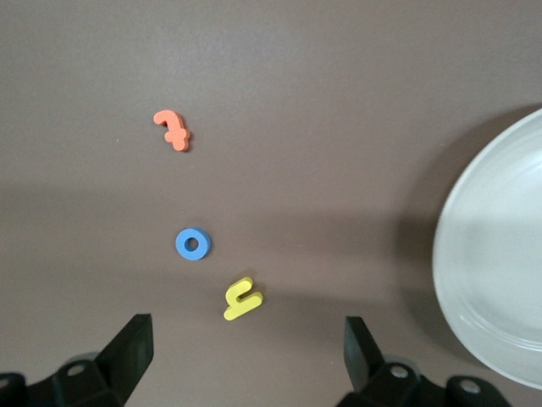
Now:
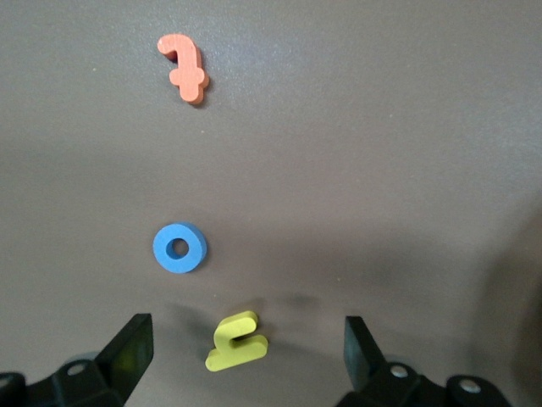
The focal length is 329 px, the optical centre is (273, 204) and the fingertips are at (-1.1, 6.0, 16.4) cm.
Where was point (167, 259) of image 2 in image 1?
[186, 252]
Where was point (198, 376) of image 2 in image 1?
[220, 325]
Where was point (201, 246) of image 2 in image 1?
[207, 241]
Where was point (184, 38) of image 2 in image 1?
[169, 113]
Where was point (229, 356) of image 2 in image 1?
[238, 308]
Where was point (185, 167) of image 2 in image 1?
[186, 191]
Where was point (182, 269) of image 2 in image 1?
[196, 257]
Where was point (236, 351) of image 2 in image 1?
[242, 304]
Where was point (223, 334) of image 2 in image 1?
[232, 294]
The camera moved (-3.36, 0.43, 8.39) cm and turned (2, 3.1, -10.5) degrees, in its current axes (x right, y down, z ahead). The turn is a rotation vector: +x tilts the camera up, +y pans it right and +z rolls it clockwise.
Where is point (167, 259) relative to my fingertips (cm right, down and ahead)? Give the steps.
Same point in image 1: (186, 252)
Lens distortion: small
Corrected for the turn = (186, 252) rotated by (-2, -3.1, 10.5) degrees = (158, 246)
Disparity in y = 246 − 259 = -13 px
Pixels from centre = 246 − 204 = 42 px
Depth = (focal length × move down − pixels from centre × move ahead) / disparity = (329 × 0.43 − 42 × 8.39) / (-13) = (141.47 − 352.38) / (-13) = -210.91 / (-13) = 16.2 cm
Right of the camera = (x − centre x) × depth / focal length = (167 − 273) × 16.2 / 329 = -5.2 cm
Down from the camera = (y − centre y) × depth / focal length = (259 − 204) × 16.2 / 329 = 2.7 cm
Offset = (right, down, depth) − fingertips = (-5.2, 2.7, 16.2) − (-1.1, 6.0, 16.4) = (-4.1, -3.3, -0.2) cm
Between the fingers? no
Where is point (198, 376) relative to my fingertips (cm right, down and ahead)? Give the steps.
Same point in image 1: (220, 325)
Lens distortion: small
Corrected for the turn = (220, 325) rotated by (-2, -3.1, 10.5) degrees = (178, 326)
Disparity in y = 326 − 376 = -50 px
Pixels from centre = 326 − 204 = 122 px
Depth = (focal length × move down − pixels from centre × move ahead) / disparity = (329 × 0.43 − 122 × 8.39) / (-50) = (141.47 − 1023.58) / (-50) = -882.11 / (-50) = 17.6 cm
Right of the camera = (x − centre x) × depth / focal length = (198 − 273) × 17.6 / 329 = -4.0 cm
Down from the camera = (y − centre y) × depth / focal length = (376 − 204) × 17.6 / 329 = 9.2 cm
Offset = (right, down, depth) − fingertips = (-4.0, 9.2, 17.6) − (-1.1, 6.0, 16.4) = (-2.9, 3.2, 1.2) cm
Between the fingers? no
